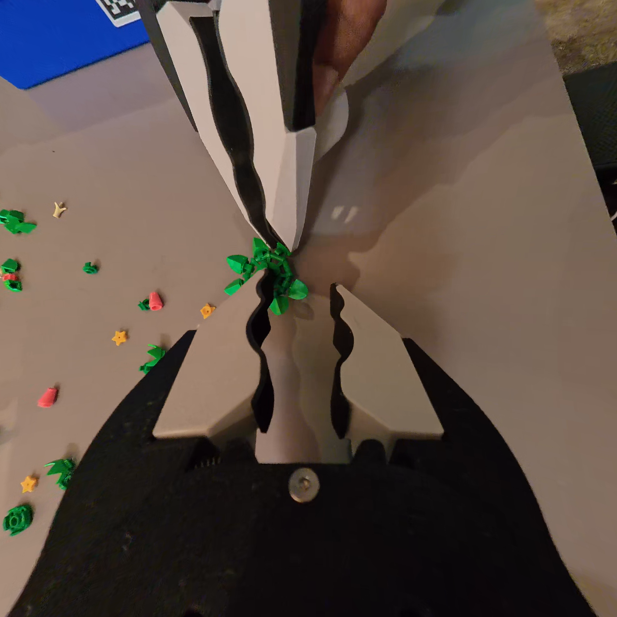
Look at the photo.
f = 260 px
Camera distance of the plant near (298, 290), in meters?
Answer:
0.15 m
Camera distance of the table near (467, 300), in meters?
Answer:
0.15 m
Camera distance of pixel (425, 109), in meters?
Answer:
0.17 m
